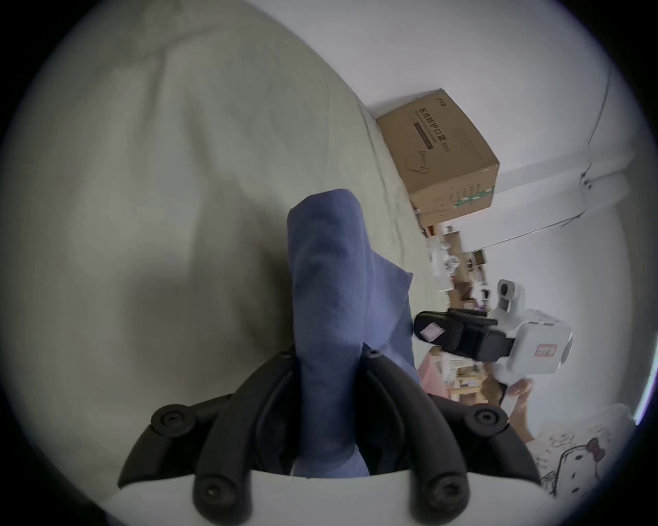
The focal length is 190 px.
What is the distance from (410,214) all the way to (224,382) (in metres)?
0.76

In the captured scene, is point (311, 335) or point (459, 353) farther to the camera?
point (459, 353)

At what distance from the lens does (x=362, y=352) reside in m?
0.10

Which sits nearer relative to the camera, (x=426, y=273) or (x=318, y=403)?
(x=318, y=403)

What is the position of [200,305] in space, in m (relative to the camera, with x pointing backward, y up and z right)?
(-0.089, -0.023, -0.069)

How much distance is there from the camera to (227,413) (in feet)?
0.16

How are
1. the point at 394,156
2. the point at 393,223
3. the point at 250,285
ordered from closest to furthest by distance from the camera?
the point at 250,285, the point at 393,223, the point at 394,156

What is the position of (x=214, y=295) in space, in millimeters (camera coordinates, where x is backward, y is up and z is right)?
(-97, -18, -65)

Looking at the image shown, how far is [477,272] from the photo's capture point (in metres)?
2.29

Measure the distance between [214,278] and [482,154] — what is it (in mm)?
1033

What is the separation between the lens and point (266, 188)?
0.483ft

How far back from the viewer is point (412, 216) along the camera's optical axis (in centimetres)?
73.9

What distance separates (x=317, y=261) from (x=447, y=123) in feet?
3.65

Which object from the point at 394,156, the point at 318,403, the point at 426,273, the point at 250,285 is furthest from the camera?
the point at 394,156

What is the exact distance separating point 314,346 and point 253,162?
0.15m

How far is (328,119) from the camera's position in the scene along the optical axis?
303 millimetres

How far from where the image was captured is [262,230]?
13.6cm

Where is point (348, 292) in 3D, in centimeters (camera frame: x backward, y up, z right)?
(-9.5, -1.4, 0.9)

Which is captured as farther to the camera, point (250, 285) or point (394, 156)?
point (394, 156)

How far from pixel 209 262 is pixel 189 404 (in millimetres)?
81

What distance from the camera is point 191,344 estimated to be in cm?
7.9

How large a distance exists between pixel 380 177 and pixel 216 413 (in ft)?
1.74

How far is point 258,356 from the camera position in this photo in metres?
0.11
